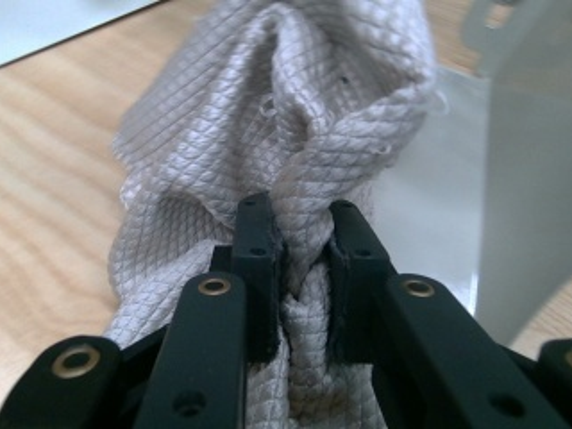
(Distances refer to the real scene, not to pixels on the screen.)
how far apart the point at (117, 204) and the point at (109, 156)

22 mm.

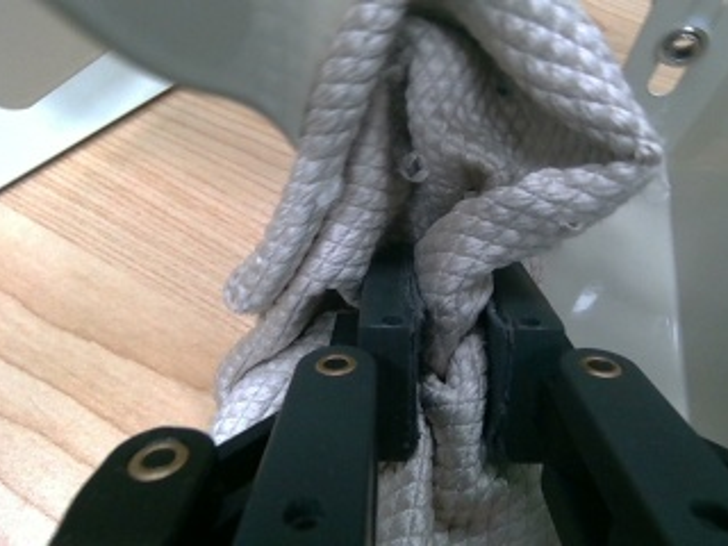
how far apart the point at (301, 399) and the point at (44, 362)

85 mm.

